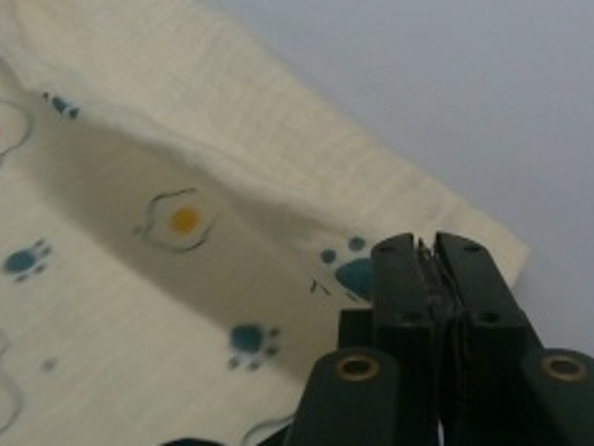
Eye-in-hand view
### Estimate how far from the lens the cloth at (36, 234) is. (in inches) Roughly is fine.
8

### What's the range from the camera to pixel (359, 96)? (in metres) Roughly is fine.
0.23

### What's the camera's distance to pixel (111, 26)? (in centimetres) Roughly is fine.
26

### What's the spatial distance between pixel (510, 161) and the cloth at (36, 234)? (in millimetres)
170

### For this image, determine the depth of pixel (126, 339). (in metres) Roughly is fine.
0.18

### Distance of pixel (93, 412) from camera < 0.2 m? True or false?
True.

